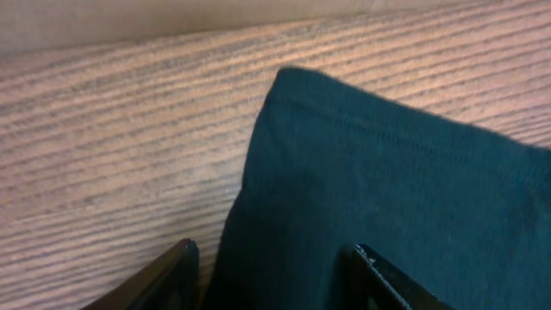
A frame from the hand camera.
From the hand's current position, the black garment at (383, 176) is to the right.
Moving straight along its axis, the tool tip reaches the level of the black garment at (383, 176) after 3.2 cm.
